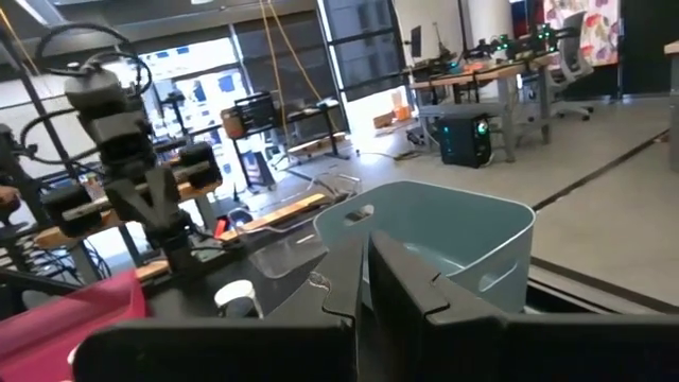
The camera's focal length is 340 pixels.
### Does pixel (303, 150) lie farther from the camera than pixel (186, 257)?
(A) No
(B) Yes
(B)

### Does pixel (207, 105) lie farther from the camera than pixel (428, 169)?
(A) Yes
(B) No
(A)

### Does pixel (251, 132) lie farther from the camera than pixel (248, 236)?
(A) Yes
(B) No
(A)

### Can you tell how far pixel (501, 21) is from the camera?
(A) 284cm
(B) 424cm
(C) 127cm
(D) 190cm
(B)

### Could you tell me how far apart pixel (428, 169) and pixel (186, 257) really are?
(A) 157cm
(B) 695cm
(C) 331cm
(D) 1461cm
(C)

